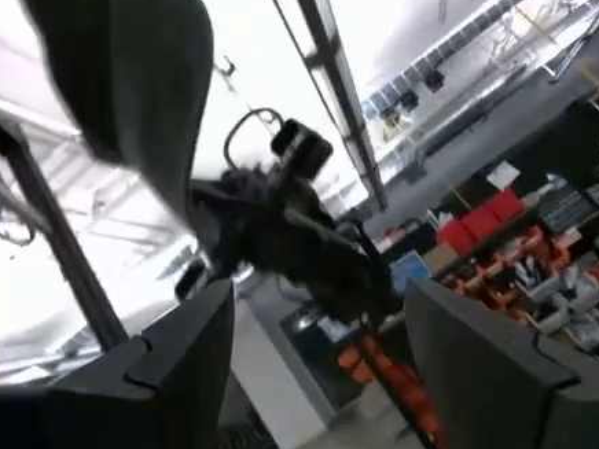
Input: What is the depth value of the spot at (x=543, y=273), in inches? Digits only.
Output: 81.2
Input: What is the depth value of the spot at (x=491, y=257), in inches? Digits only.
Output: 84.0
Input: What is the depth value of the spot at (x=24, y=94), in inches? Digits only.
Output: 85.7
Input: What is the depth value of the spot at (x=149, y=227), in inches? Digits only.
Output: 157.7
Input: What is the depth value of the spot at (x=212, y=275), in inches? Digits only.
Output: 14.2
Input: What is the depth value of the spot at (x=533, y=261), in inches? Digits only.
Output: 82.0
